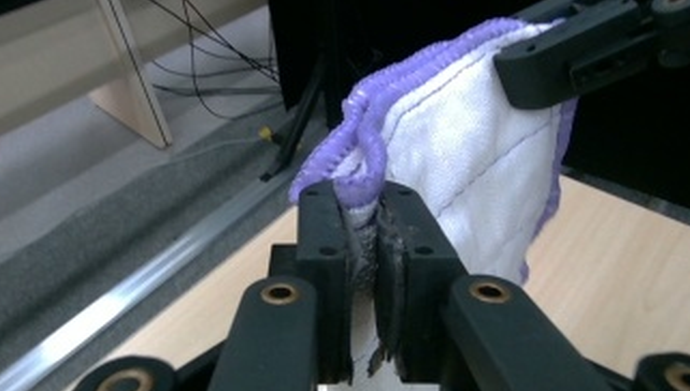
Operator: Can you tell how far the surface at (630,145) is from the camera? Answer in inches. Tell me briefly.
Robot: The distance between the lens and the surface at (630,145) is 40.7 in.
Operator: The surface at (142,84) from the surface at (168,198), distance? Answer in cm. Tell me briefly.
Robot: Measured point to point, the surface at (142,84) and the surface at (168,198) are 39.9 cm apart.
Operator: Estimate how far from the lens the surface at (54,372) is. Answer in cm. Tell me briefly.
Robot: The surface at (54,372) lies at roughly 108.6 cm from the camera.
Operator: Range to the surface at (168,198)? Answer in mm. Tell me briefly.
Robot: In camera coordinates, the surface at (168,198) has a depth of 1503 mm.
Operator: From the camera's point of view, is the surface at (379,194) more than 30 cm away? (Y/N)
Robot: N
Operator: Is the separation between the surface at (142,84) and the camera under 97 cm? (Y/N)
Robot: N
